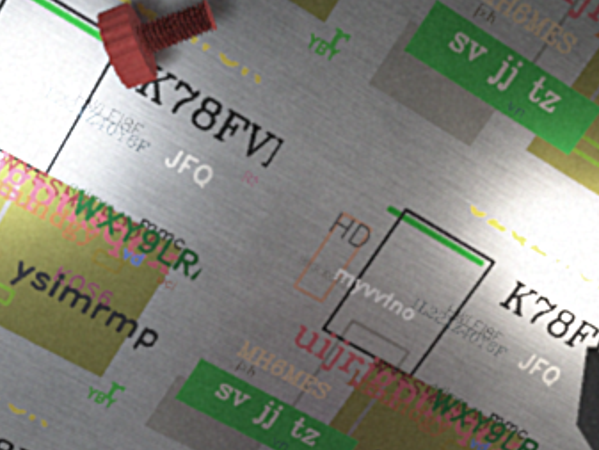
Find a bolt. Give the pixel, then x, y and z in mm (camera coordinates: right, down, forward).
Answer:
(143, 40), at (-54, -64, 268)

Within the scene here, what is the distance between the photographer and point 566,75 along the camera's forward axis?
0.304 metres

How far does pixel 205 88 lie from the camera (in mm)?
295

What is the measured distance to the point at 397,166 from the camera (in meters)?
0.311

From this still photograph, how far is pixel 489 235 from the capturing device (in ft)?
1.064

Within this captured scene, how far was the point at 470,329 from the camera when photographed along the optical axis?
339 millimetres
